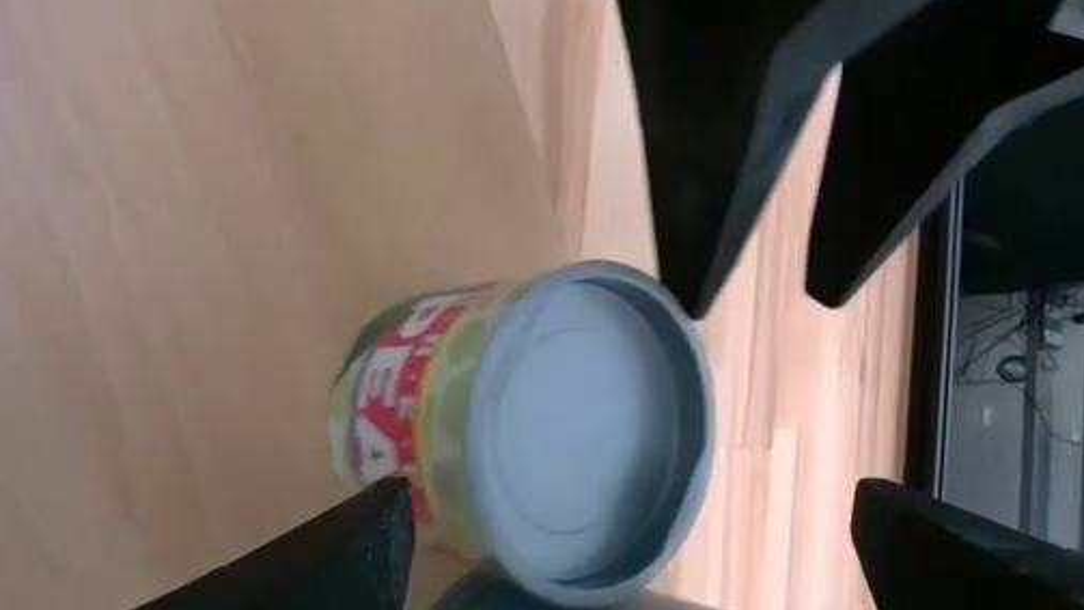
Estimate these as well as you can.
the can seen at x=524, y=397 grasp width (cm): 8.1
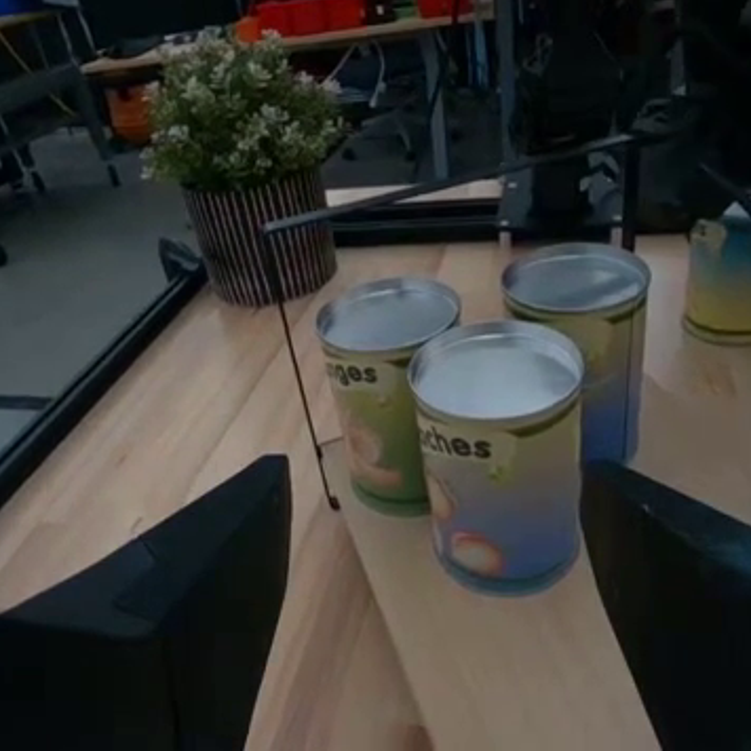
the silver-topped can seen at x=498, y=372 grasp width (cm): 5.9
